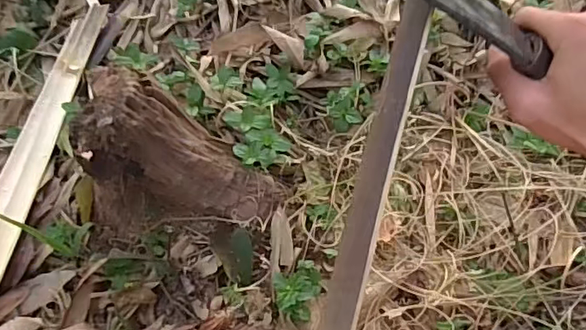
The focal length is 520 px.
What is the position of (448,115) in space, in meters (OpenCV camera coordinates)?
(0.255, -0.081, 0.842)

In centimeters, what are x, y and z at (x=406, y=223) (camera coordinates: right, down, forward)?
(16.4, 8.3, 74.5)

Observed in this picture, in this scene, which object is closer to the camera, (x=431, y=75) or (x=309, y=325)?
(x=309, y=325)

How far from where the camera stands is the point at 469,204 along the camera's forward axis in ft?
2.568

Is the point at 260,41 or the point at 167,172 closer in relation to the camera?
the point at 167,172

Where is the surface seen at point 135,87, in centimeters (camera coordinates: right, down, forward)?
(-18.4, -9.0, 61.8)

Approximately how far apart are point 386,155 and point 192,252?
503mm

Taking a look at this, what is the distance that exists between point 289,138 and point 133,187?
0.853 ft

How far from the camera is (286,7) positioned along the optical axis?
982mm

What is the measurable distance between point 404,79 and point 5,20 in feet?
3.300

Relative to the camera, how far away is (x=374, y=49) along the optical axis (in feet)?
2.977

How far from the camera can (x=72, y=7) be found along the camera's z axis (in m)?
1.069

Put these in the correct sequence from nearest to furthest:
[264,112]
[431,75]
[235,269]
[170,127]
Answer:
[170,127]
[235,269]
[264,112]
[431,75]

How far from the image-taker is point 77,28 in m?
0.999

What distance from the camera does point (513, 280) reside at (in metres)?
0.690

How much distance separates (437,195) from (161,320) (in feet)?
1.439

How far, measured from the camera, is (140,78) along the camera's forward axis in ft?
2.066

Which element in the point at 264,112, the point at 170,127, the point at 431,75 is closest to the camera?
the point at 170,127

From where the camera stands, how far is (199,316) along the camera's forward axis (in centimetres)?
72.6

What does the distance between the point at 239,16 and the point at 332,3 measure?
0.189 m

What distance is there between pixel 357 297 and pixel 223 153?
492 millimetres

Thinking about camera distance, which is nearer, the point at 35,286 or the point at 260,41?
the point at 35,286

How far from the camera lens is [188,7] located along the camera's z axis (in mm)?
1025
